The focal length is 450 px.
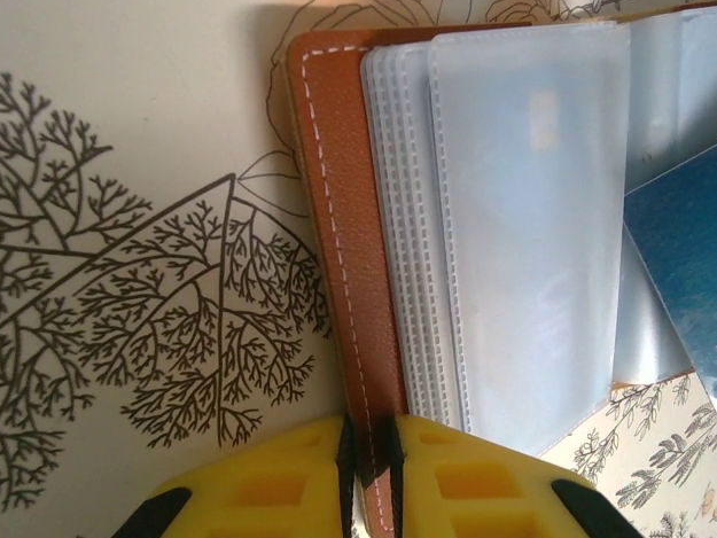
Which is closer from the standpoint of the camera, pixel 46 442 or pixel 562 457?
pixel 46 442

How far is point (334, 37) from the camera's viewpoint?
0.068 meters

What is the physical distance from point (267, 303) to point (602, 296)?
0.082 metres

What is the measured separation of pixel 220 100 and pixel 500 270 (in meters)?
0.059

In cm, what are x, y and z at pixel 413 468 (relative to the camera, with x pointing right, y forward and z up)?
(0.8, 6.8, -3.1)

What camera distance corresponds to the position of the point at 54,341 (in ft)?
0.211

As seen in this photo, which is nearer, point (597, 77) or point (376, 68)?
point (376, 68)

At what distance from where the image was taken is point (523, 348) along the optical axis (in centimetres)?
9.6

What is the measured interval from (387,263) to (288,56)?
37 mm

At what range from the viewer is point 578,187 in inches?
3.76

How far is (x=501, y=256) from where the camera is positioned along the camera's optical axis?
0.087 meters

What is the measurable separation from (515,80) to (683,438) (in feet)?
0.605

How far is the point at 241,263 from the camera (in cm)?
7.6

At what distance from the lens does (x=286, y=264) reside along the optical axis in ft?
0.263

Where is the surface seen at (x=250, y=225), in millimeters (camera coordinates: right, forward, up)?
(-18, 76, 7)

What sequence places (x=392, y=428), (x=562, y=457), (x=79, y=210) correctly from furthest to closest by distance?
(x=562, y=457)
(x=392, y=428)
(x=79, y=210)

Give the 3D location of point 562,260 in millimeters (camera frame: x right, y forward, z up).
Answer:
(45, 97, 2)

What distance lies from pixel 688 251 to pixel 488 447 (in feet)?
0.238

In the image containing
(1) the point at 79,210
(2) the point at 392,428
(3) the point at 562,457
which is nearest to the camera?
(1) the point at 79,210

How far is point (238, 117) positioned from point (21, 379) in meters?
0.050

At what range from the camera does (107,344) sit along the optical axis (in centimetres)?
6.8

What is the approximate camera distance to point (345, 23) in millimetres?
77
